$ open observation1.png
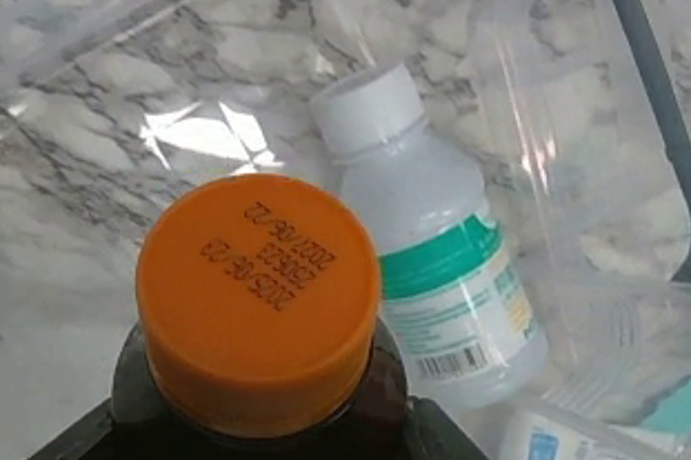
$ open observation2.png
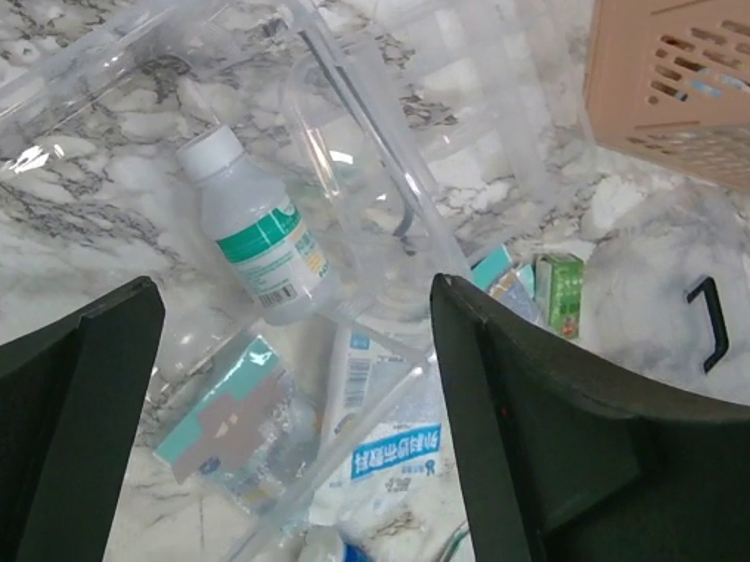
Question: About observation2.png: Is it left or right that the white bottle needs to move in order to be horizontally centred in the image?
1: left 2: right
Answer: 2: right

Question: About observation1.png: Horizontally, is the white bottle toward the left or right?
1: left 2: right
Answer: 2: right

